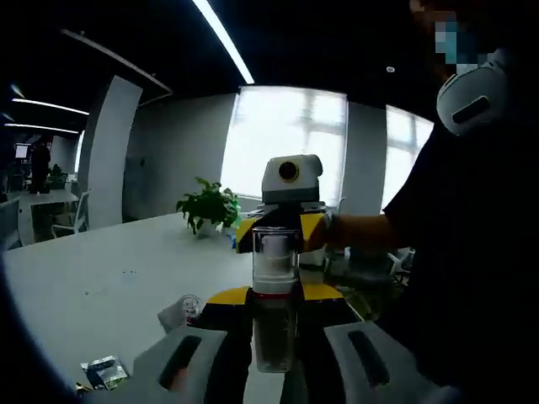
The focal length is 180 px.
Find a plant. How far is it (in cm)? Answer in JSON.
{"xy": [212, 205], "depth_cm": 102.4}
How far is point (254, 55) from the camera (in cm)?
191.3
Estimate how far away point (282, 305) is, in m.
0.09
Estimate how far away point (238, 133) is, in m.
2.60
